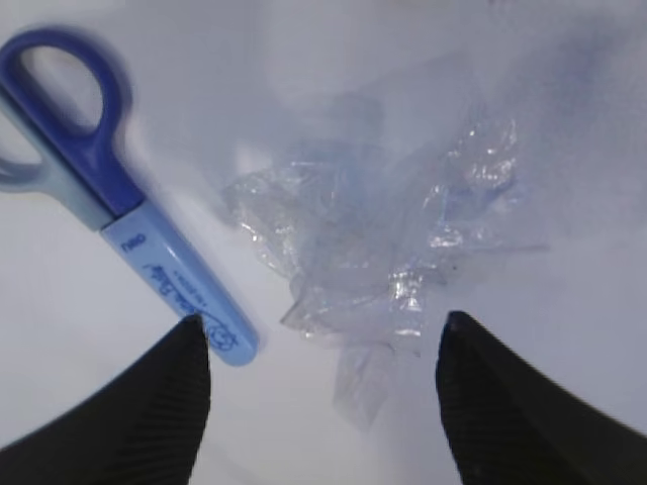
Is a 10 cm forward movement of the gripper going to overshoot the blue scissors at (x=122, y=223) with the fingertips?
A) Yes B) No

A

Toward which side edge of the image should the blue scissors at (x=122, y=223) be moved to line up with the gripper?
A) right B) left

A

